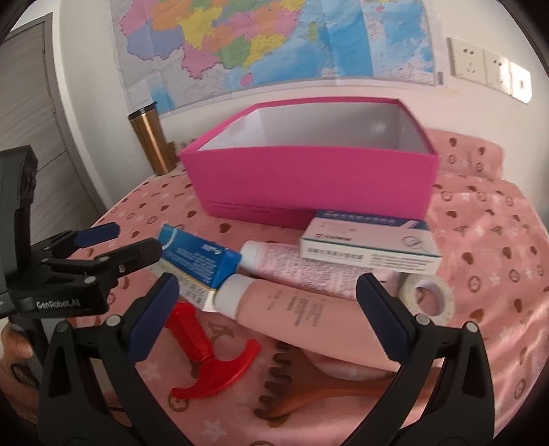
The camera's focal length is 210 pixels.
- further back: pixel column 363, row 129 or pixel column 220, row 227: pixel column 363, row 129
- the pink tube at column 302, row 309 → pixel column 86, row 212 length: 150.4 centimetres
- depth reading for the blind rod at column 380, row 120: no blind rod visible
